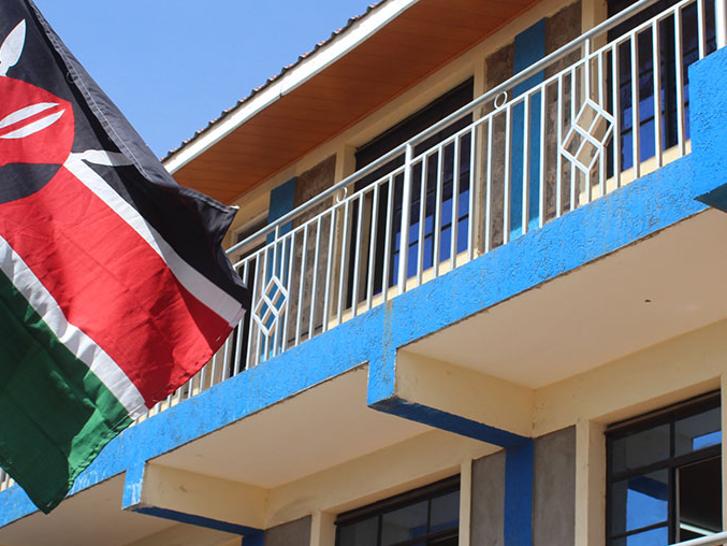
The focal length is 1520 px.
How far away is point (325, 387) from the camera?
9.97 m

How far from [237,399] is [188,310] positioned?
3.83 m

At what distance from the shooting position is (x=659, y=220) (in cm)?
772

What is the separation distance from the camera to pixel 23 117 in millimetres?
7024

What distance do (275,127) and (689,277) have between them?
18.1 ft

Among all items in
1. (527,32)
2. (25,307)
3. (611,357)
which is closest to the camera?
(25,307)

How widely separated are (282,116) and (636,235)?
18.2 feet

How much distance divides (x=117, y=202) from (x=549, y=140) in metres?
4.19

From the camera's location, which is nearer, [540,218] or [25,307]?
[25,307]

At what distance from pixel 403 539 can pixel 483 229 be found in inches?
91.7

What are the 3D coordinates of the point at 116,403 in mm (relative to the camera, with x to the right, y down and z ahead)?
(-1063, 561, 6532)

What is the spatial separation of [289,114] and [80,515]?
3.83 m

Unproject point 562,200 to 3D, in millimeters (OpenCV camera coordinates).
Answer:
(1326, -484, 10175)

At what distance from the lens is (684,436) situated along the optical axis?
8.94 m

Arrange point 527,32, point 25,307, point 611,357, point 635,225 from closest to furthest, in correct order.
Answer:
1. point 25,307
2. point 635,225
3. point 611,357
4. point 527,32

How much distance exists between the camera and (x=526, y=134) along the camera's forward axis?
9081 mm

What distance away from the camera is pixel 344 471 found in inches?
444

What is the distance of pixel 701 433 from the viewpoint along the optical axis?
883 cm

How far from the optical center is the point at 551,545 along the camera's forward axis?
9261 millimetres

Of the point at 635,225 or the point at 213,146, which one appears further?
the point at 213,146

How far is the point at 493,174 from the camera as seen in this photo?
36.0 feet

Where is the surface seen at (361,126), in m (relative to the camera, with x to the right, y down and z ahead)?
(-0.02, -1.24, 12.86)
